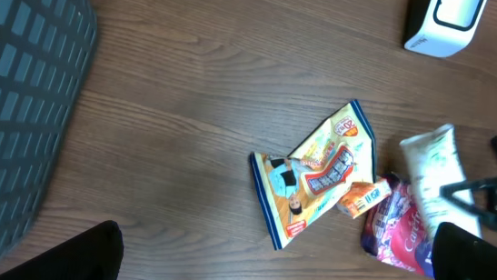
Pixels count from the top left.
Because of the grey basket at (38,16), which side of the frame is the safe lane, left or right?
right

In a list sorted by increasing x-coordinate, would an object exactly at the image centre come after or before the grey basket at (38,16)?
after

